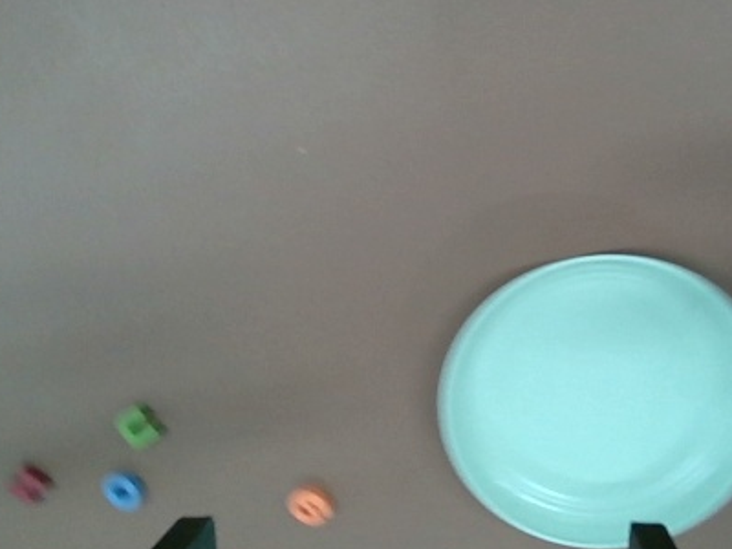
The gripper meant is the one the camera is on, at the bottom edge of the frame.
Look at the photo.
hand lateral shift for the blue plate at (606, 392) (cm; use signs: + is right)	9.7
fingertip approach distance the blue plate (cm)	28.1
